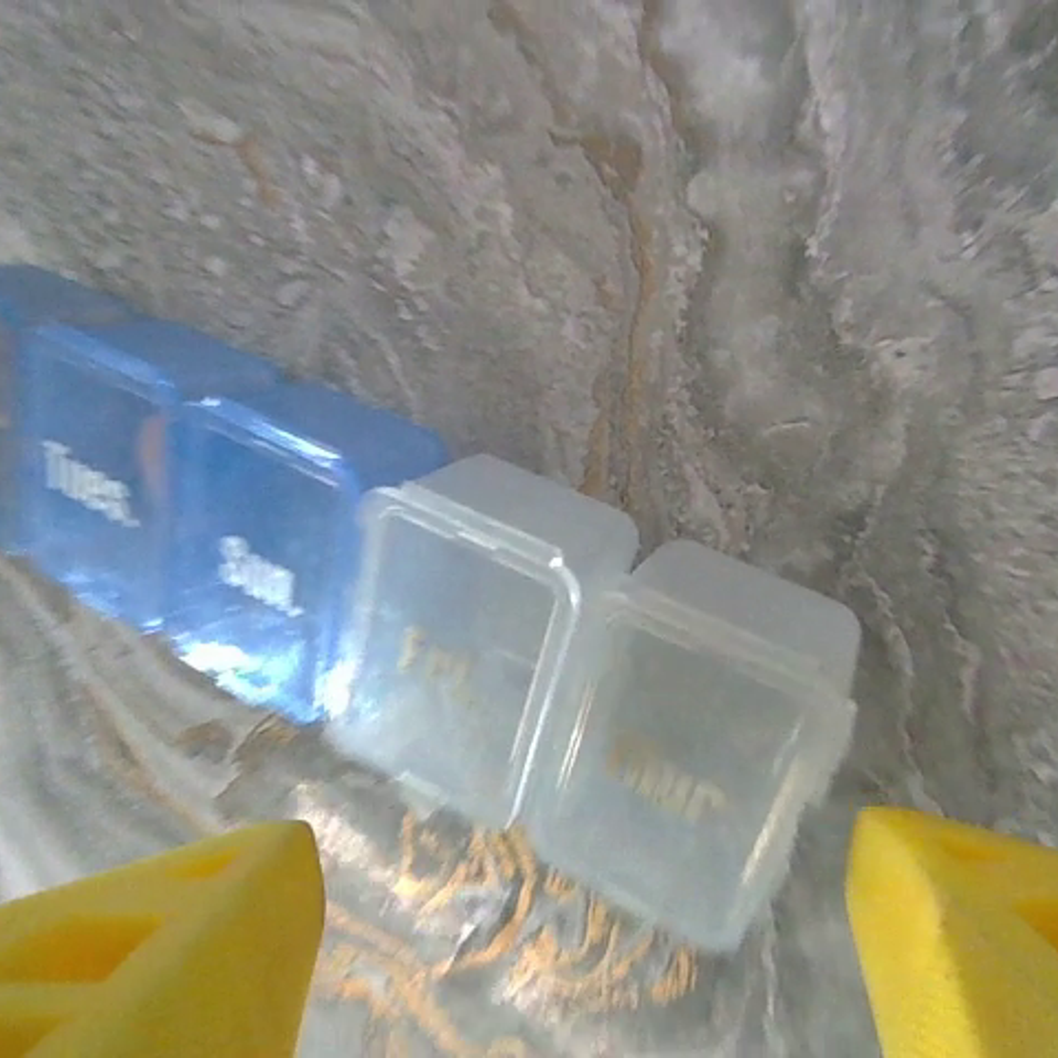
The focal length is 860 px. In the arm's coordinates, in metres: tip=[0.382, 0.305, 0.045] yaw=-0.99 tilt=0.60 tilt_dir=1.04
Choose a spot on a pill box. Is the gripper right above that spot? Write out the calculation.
Pill box: at (706, 715)
Spot straight below the gripper: (597, 842)
Offset right in the image ≈ 0.013 m
Offset up in the image ≈ 0.016 m
Image right, in the arm's axes = (cos(yaw), sin(yaw)) = (cos(-0.99), sin(-0.99)) = (0.549, -0.836)
Image up, in the arm's axes = (-sin(yaw), cos(yaw)) = (0.836, 0.549)
Move = offset right × image right + offset up × image up = 0.013 × (0.549, -0.836) + 0.016 × (0.836, 0.549) = (0.021, -0.002) m
Target = tip + move = (0.382, 0.305) + (0.021, -0.002) = (0.403, 0.303) m
Distance to move = √(0.021² + (-0.002)²) = 0.021 m
Lined up (within 0.02 m)? 0.021 ≥ 0.02, so no
